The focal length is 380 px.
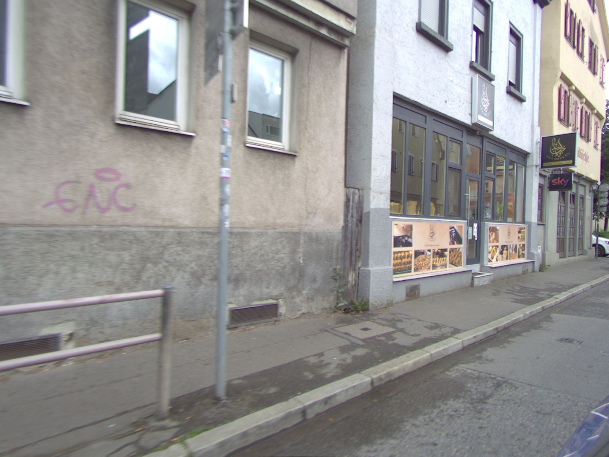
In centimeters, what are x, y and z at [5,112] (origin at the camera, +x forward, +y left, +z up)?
(317, 254, 95)

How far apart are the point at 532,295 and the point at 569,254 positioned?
9000 mm

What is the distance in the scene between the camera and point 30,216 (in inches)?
130

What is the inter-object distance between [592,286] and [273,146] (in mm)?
9329

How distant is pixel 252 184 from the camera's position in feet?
15.9

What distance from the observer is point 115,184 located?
3.77 meters

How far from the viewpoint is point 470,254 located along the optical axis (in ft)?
32.8

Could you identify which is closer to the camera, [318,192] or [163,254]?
[163,254]

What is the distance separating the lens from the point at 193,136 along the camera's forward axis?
14.0 ft

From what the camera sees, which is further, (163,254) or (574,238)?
(574,238)

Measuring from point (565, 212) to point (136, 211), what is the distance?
15.7 m

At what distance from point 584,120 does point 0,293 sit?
1896 cm

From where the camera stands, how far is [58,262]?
344 cm

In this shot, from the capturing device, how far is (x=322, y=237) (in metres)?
5.62

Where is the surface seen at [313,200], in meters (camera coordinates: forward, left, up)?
(5.53, -0.12, 0.39)

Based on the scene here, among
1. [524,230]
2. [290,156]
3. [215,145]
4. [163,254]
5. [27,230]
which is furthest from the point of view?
[524,230]

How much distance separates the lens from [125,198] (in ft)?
12.6

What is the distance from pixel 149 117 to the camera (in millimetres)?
4156

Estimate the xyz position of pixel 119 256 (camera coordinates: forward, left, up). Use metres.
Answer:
(3.80, 1.87, -0.28)

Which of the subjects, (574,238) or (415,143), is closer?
(415,143)

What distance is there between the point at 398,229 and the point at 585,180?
14.1 metres

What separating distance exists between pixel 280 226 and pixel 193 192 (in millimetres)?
1295

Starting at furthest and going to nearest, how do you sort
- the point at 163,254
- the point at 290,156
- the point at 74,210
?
the point at 290,156, the point at 163,254, the point at 74,210
